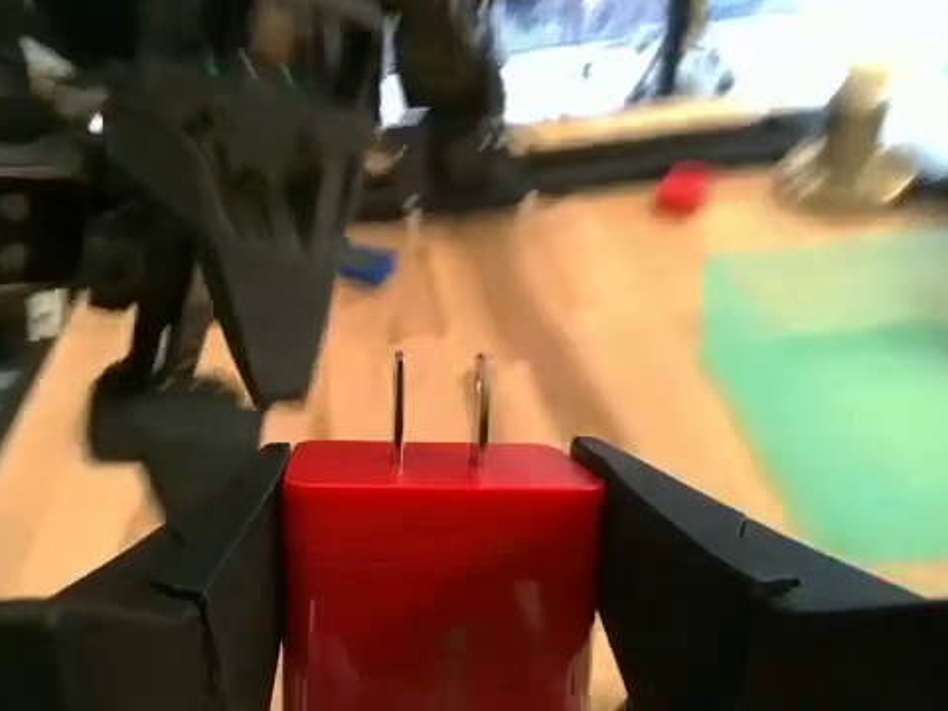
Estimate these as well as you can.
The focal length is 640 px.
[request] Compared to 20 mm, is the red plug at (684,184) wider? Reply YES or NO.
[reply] YES
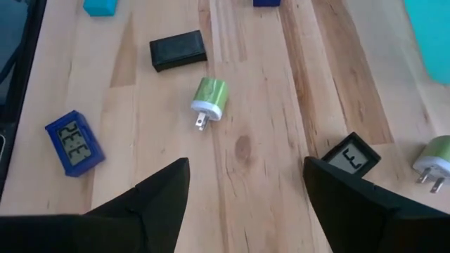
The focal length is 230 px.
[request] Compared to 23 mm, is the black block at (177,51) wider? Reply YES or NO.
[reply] YES
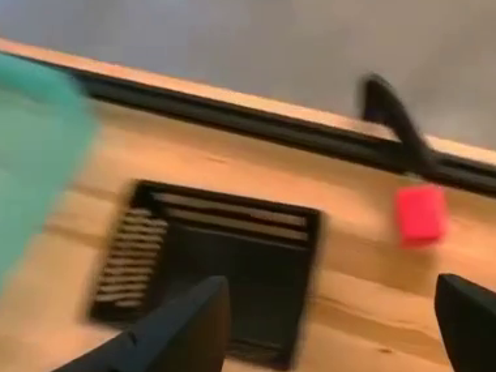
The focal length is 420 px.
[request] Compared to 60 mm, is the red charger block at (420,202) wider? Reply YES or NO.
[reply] NO
